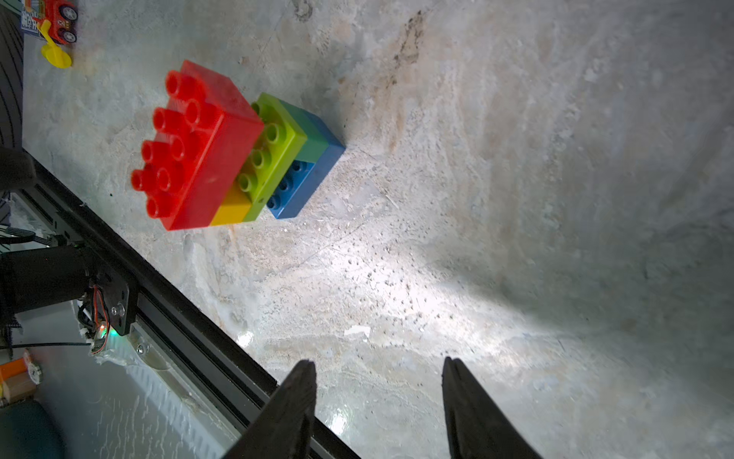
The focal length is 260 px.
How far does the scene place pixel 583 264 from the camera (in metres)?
0.122

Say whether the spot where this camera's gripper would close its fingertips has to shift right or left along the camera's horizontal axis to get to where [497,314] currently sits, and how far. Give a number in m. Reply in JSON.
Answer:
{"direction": "right", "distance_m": 0.070}

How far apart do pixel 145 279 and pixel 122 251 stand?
0.181ft

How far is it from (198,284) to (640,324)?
30.8 cm

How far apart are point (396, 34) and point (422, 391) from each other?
20.2 cm

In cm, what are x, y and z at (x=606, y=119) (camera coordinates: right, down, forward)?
(10.3, -4.4, 11.3)

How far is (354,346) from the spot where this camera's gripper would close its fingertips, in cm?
9.2

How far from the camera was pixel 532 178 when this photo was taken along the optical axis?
127 millimetres

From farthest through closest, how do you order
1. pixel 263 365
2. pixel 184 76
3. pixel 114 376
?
pixel 114 376
pixel 263 365
pixel 184 76

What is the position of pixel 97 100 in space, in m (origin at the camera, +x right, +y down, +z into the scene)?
(-0.297, -0.127, 0.278)

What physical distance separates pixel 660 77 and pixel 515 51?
0.187 feet

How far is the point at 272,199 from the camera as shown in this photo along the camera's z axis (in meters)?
0.165

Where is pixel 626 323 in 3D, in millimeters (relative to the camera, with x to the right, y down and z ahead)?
(116, 41, 117)

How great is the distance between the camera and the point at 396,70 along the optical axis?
0.487ft

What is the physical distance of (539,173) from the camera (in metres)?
0.126

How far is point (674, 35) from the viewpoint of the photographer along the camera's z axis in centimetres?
10.2

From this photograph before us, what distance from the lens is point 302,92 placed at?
17.4 cm

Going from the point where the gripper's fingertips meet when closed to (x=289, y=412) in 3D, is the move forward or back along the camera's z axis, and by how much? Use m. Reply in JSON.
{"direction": "back", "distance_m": 0.020}

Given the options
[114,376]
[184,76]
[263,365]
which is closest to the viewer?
[184,76]

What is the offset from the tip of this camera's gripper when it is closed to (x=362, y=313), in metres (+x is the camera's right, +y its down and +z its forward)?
(-0.007, 0.004, 0.081)

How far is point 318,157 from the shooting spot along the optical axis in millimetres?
153

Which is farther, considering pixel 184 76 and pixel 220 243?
pixel 220 243

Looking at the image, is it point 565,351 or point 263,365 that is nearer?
point 565,351

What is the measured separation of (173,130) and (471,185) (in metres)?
0.142

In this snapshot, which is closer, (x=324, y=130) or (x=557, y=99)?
(x=557, y=99)

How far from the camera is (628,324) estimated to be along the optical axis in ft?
0.384

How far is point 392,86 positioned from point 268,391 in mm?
240
